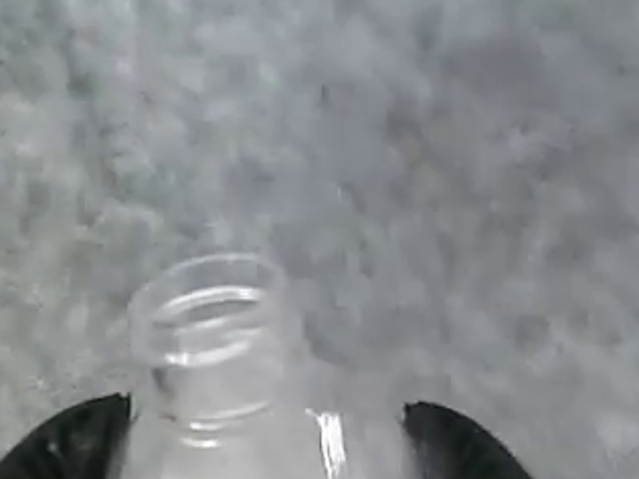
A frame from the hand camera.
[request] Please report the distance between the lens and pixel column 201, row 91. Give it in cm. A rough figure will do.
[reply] Maybe 14 centimetres.
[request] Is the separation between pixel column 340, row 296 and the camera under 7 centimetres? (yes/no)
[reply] No.
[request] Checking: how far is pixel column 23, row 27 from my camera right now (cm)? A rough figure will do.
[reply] Somewhere near 14 centimetres.
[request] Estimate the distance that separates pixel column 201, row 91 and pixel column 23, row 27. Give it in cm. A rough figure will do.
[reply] 3 centimetres
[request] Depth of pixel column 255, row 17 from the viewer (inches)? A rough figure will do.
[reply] 5 inches, roughly.
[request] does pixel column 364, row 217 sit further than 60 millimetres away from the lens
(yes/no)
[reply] Yes.
